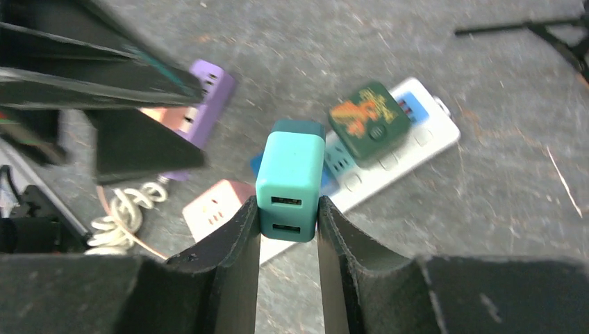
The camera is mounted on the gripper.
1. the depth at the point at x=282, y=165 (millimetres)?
Approx. 123 mm.
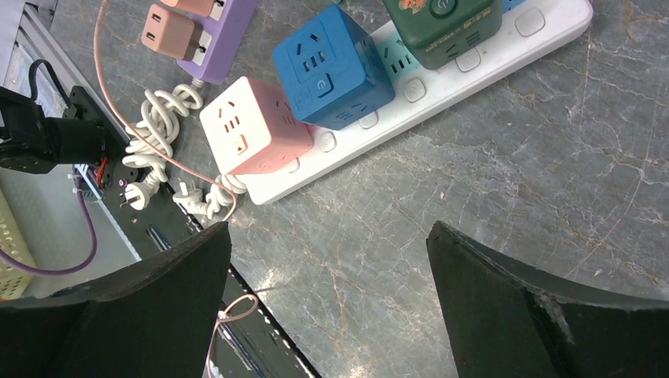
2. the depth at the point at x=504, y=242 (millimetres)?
Approx. 264 mm.
